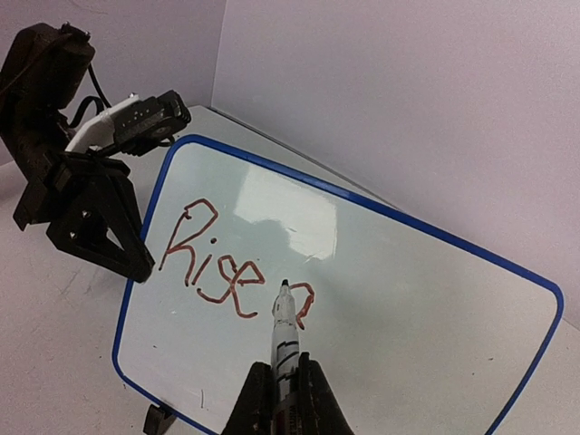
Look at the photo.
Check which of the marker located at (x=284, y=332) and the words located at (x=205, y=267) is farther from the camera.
the words
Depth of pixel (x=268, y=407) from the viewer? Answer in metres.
0.071 m
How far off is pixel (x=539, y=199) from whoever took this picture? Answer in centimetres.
42.5 cm
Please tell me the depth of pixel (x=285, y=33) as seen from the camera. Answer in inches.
24.5 in
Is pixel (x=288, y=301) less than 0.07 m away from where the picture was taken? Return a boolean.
false
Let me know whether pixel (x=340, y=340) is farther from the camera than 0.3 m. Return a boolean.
false
